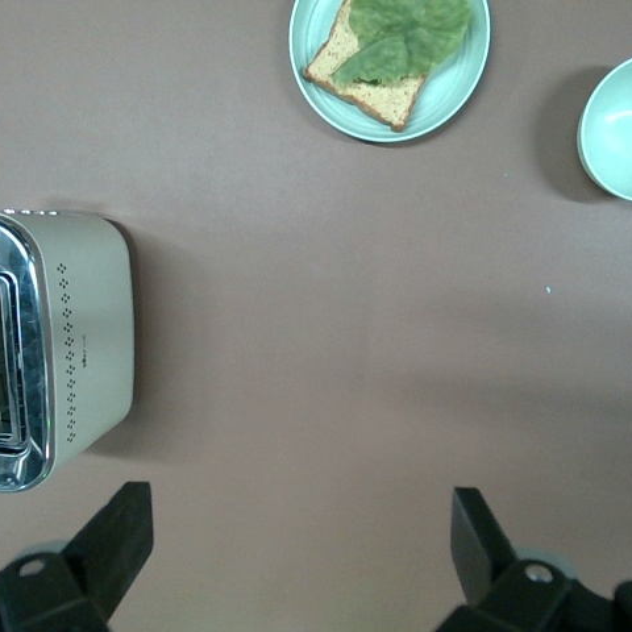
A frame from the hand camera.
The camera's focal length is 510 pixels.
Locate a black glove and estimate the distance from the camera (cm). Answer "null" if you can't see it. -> null
